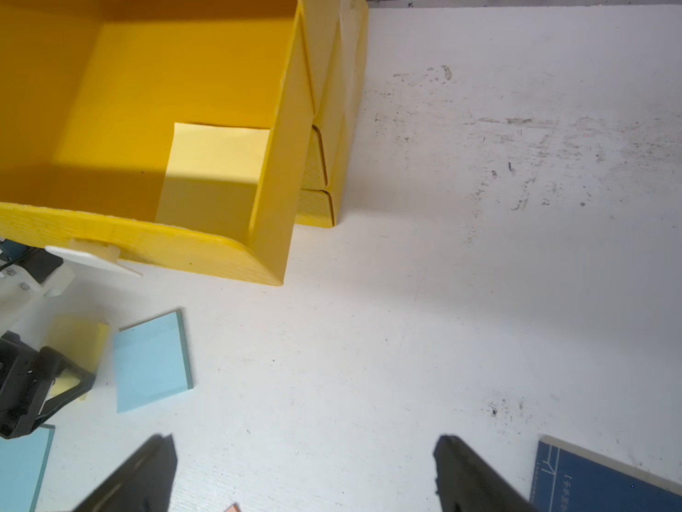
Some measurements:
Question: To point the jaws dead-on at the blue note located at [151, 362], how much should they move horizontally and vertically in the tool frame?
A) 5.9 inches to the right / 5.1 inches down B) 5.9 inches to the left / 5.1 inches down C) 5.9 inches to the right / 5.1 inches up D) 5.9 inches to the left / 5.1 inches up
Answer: B

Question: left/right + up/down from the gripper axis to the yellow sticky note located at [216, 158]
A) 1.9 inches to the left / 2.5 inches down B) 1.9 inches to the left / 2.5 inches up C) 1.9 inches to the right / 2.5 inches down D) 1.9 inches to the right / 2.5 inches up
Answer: B

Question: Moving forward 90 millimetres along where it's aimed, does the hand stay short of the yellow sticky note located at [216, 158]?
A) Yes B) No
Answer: A

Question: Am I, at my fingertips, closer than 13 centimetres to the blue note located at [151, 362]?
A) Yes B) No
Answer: B

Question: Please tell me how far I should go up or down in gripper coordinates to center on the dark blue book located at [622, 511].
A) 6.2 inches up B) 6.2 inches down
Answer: B

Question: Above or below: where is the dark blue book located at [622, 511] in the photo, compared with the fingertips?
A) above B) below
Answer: B

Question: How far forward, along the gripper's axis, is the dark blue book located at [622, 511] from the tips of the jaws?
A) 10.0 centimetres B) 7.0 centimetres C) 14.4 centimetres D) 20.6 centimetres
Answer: B

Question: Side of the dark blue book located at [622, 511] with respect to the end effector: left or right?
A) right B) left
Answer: A

